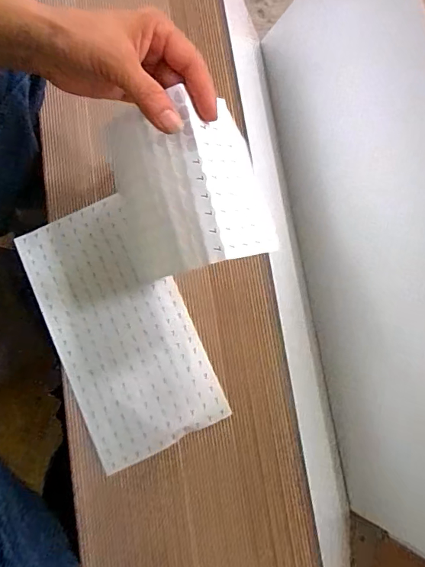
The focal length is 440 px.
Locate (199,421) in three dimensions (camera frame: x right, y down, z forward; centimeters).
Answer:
(-1.2, 11.8, 41.9)

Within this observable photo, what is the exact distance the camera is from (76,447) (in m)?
0.427

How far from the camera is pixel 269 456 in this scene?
1.412ft

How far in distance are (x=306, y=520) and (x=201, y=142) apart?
1.145ft

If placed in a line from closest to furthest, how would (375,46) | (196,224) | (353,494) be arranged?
1. (196,224)
2. (375,46)
3. (353,494)

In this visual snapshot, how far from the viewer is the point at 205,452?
432mm

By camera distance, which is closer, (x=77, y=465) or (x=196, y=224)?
(x=196, y=224)

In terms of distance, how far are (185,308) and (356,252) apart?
1.544ft

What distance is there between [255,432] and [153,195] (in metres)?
0.239

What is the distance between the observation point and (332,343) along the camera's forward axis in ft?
2.700

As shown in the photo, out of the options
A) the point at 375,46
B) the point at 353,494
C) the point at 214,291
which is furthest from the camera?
the point at 353,494

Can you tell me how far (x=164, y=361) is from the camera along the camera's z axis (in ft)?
1.385

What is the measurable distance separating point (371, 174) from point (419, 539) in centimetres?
51.4

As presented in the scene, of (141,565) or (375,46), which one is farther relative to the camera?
(375,46)

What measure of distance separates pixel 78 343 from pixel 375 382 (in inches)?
20.19

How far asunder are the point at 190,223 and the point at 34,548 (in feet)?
1.042

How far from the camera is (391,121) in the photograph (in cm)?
65.7

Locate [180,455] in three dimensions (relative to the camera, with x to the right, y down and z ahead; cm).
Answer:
(-2.9, 15.0, 43.2)

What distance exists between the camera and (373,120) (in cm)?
68.1

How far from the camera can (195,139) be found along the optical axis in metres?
0.283

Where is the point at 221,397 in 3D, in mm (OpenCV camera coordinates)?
(8, 98, 420)

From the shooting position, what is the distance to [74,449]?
42.6 centimetres
